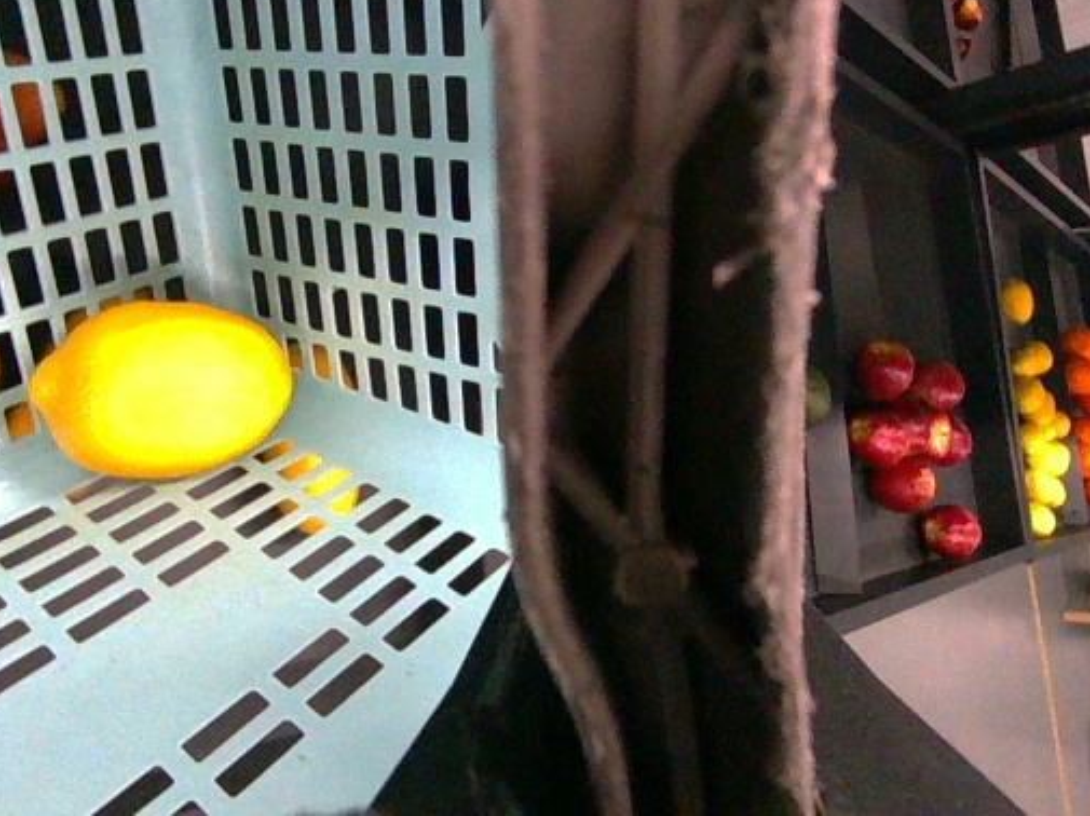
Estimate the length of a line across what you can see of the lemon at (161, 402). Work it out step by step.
Actual span ~ 5.9 cm
Edges: (161, 303), (161, 476)
Span in pixels = 476 - 303 = 173 px
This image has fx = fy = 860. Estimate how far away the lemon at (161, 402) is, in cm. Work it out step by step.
Depth = focal length * actual span / span in pixels = 860 * 5.9 / 173 = 29.3 cm
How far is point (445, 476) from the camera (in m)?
0.302
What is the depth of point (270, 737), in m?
0.219
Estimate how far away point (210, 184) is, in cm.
32.7
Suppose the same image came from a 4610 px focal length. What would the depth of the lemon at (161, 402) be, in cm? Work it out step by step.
Depth = focal length * actual span / span in pixels = 4610 * 5.9 / 173 = 157.2 cm
